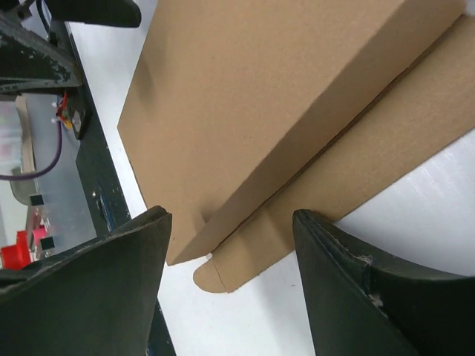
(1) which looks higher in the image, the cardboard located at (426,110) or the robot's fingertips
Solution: the cardboard located at (426,110)
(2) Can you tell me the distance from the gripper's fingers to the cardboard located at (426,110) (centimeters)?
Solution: 9.5 centimeters
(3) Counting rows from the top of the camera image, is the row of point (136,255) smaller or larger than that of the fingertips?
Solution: larger
